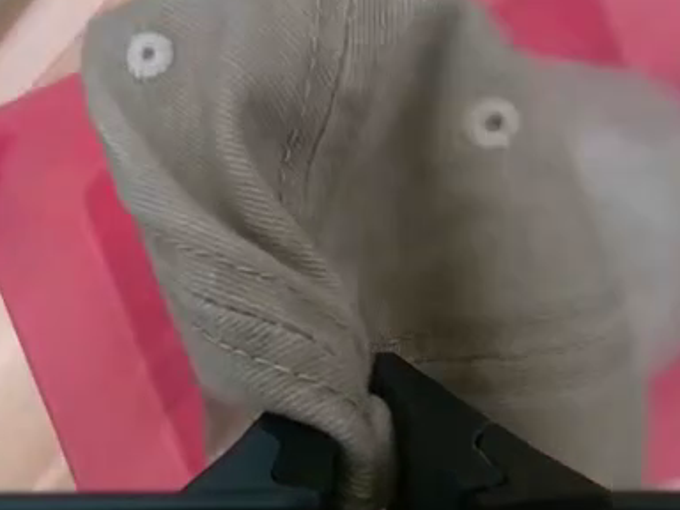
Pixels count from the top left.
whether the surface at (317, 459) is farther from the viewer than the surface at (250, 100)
No.

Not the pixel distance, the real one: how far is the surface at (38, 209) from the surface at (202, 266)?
Measured point to point, the surface at (38, 209) and the surface at (202, 266) are 8.2 inches apart.

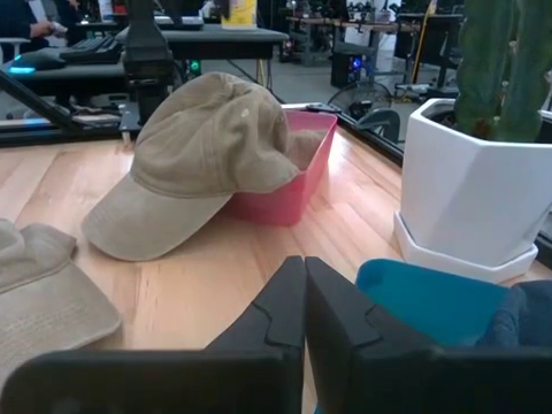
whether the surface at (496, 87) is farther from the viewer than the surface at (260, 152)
No.

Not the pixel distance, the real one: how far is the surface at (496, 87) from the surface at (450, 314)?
Measured point to point, the surface at (496, 87) and the surface at (450, 314) are 7.0 inches apart.

